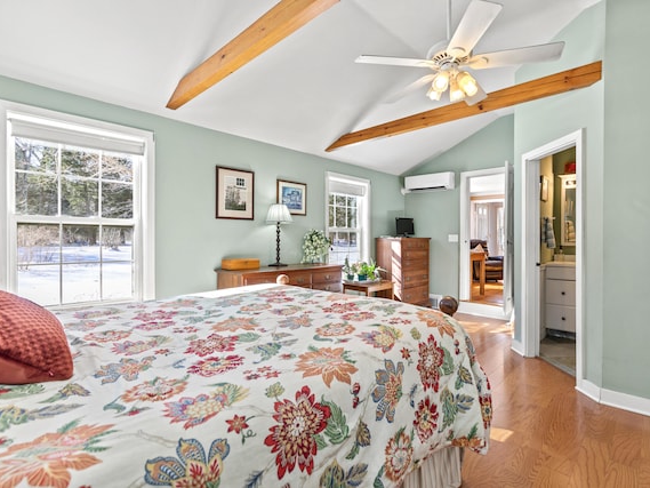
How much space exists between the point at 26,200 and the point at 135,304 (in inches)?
59.5

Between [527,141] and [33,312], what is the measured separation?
386 centimetres

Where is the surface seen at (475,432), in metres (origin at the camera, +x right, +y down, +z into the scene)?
(0.61, 0.76, 1.37)

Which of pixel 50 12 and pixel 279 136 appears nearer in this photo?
pixel 50 12

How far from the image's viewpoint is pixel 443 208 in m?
5.55

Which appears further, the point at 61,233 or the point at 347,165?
the point at 347,165

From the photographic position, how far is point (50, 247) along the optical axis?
269 centimetres

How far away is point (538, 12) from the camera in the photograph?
8.87 ft

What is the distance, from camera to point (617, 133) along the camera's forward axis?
231 cm

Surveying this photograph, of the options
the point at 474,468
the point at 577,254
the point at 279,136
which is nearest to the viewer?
the point at 474,468

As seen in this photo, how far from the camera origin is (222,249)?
362 centimetres

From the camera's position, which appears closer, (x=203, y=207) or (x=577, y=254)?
(x=577, y=254)

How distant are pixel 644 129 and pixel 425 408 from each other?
7.94 ft

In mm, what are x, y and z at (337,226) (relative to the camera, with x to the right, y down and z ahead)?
(196, -254, 5094)

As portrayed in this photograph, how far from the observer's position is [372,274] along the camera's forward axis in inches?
180

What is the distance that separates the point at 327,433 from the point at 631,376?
2.54 metres

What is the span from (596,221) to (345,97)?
258 centimetres

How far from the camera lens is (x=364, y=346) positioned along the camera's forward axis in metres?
1.15

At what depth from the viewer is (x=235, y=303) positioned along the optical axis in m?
1.87

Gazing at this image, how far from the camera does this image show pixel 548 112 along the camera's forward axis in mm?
2988

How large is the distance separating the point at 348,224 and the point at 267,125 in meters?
2.11

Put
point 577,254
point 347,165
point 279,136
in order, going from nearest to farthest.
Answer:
point 577,254 → point 279,136 → point 347,165

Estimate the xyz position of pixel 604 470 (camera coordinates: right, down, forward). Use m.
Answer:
(1.41, 1.14, 1.68)
